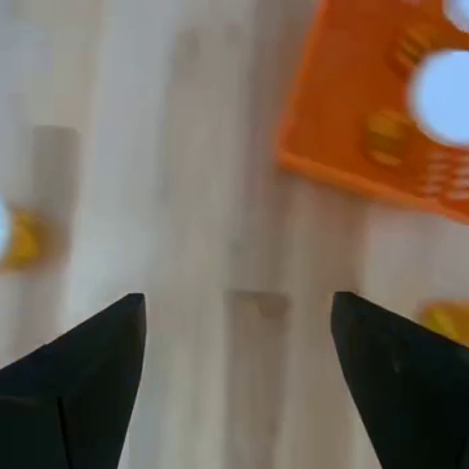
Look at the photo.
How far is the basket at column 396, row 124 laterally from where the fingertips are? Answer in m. Right: 0.108 m
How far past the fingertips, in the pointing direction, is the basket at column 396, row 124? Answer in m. 0.173 m
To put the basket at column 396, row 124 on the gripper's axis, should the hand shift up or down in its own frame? Up
